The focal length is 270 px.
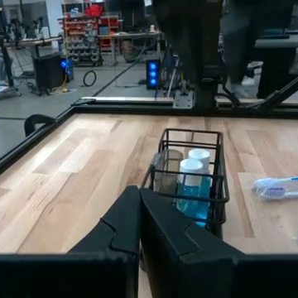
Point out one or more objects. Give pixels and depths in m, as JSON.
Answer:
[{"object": "caddy", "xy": [190, 179], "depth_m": 0.290}]

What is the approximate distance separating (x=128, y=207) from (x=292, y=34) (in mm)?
1335

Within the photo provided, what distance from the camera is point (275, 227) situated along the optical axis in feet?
1.192

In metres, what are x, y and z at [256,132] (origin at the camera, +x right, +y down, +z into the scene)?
(0.251, -0.040, 0.669)

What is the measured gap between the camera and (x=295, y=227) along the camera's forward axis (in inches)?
14.35

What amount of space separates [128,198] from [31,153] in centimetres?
53.7

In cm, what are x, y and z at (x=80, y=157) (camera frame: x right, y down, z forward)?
(-14.4, 1.6, 55.0)

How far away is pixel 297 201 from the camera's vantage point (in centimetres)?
42.0

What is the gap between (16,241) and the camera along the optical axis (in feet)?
1.040

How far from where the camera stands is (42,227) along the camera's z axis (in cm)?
34.4

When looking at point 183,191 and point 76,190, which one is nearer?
point 183,191

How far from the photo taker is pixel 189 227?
0.237ft

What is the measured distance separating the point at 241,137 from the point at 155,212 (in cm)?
59.3

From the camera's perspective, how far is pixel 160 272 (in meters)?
0.076

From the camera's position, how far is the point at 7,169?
1.642 ft

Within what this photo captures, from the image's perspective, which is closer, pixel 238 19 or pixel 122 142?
pixel 238 19

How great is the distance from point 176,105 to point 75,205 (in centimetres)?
49.8

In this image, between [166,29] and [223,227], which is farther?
[223,227]
